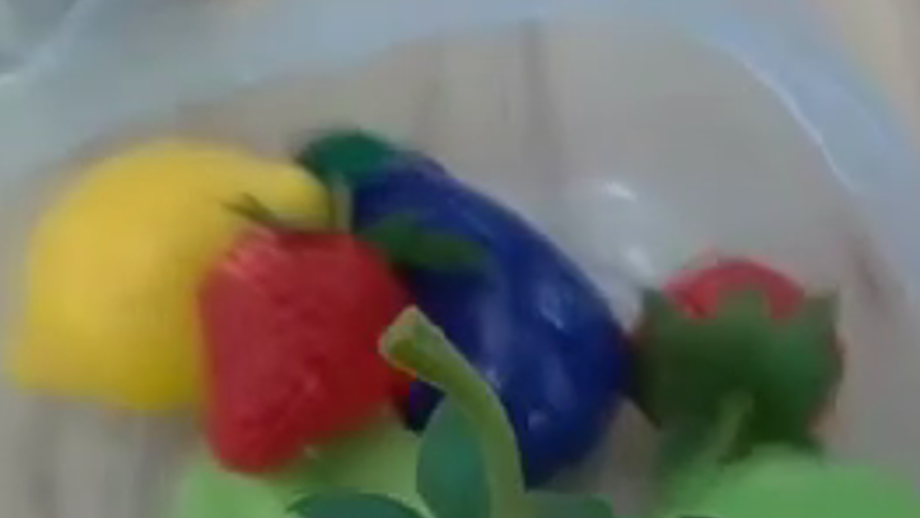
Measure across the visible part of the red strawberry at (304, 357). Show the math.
Actual size ~ 2.9 cm
Opposite edges: (304, 229), (304, 446)
Size in the image = 446 - 229 = 217 px
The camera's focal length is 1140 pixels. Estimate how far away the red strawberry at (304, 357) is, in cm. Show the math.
Distance from the camera = focal length * actual size / size in the image = 1140 * 2.9 / 217 = 15.2 cm
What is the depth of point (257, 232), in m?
0.15
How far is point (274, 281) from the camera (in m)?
0.15
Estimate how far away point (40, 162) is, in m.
0.20
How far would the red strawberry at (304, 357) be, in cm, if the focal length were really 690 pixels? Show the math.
Distance from the camera = focal length * actual size / size in the image = 690 * 2.9 / 217 = 9.2 cm
